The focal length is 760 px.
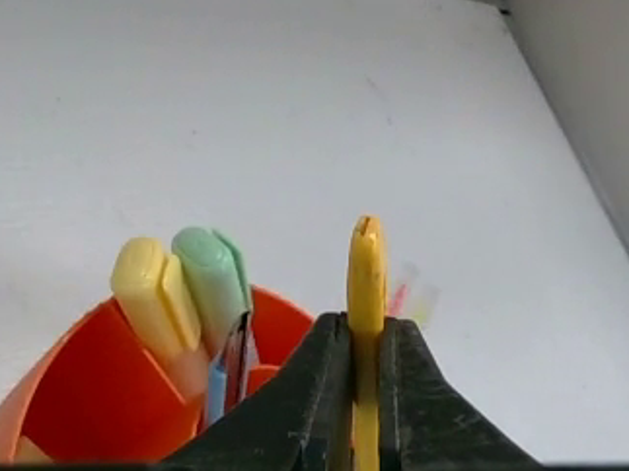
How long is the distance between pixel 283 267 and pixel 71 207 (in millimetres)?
121

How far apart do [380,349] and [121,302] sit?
13.8cm

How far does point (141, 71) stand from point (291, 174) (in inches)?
4.17

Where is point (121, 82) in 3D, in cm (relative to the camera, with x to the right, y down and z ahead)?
(-10.6, -8.5, 43.7)

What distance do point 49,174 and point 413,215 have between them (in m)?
0.251

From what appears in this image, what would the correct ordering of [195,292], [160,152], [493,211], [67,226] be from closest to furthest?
[195,292]
[67,226]
[160,152]
[493,211]

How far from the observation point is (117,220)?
392 millimetres

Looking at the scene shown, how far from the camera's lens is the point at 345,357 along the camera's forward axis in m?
0.120

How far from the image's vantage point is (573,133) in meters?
0.819

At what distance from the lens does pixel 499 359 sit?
519 millimetres

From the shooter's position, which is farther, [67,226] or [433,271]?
[433,271]

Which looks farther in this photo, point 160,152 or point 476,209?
point 476,209

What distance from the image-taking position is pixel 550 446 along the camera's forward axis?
505 millimetres

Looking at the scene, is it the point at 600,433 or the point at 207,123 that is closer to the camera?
the point at 207,123

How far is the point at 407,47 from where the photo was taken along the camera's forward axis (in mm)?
644

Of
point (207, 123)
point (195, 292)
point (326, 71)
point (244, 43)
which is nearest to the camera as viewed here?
point (195, 292)

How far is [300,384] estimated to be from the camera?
0.105 meters

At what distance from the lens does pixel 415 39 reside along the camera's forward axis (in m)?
0.657

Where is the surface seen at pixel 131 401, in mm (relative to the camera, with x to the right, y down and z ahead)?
(-62, 57, 269)

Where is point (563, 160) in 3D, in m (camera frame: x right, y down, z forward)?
(0.243, -0.073, 0.721)

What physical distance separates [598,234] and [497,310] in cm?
21.2

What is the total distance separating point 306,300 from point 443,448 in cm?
36.0

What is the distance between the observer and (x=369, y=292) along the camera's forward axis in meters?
0.129
